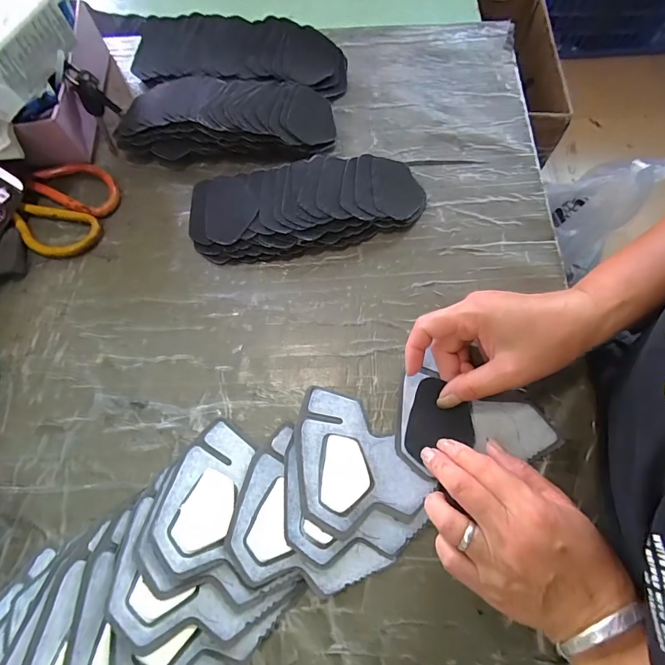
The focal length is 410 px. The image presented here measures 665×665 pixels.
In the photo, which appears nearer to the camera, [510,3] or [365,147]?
[365,147]

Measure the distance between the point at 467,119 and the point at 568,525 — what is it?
399mm

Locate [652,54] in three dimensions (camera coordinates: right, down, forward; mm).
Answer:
(1356, -1178, 1719)

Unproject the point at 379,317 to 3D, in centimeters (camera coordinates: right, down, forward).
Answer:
(4.2, -1.3, 36.8)

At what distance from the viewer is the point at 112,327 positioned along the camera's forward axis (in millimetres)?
371

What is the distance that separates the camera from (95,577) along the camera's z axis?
10.17 inches

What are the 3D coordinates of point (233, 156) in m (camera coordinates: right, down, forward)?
(-0.101, -0.180, 0.416)

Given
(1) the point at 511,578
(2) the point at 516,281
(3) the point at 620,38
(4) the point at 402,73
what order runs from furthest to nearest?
(3) the point at 620,38, (4) the point at 402,73, (2) the point at 516,281, (1) the point at 511,578

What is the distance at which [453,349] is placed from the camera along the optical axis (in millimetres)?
323

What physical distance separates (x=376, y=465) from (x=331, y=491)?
0.318 ft

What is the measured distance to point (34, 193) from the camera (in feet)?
1.327

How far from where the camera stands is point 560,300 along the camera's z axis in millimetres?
287

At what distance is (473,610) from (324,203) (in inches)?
13.49

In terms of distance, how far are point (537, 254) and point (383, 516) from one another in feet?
0.890

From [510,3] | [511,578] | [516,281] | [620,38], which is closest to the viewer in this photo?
[511,578]

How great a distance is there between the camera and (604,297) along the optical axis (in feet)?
0.920

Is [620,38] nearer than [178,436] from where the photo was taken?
No

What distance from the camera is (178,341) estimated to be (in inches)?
14.43

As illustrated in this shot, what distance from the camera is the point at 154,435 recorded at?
1.119ft

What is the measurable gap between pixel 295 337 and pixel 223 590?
0.643 ft

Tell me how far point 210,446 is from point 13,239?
28.1 centimetres

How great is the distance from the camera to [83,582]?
25.7 cm

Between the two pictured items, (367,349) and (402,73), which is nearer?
(367,349)
